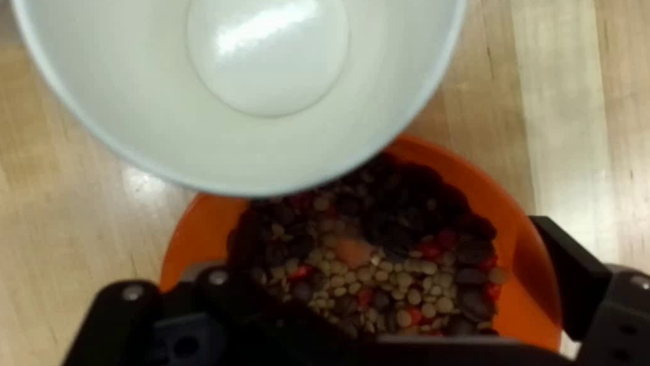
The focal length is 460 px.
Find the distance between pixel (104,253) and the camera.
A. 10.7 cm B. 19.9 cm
B
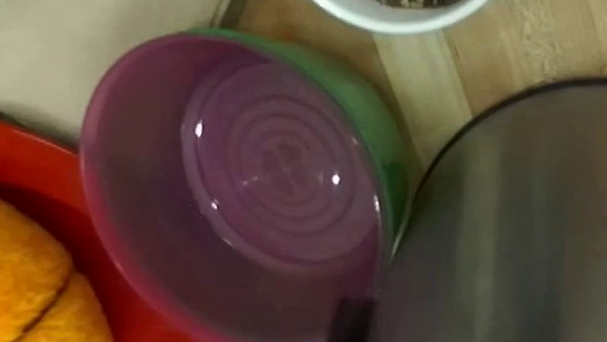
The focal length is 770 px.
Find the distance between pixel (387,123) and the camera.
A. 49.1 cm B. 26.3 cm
B
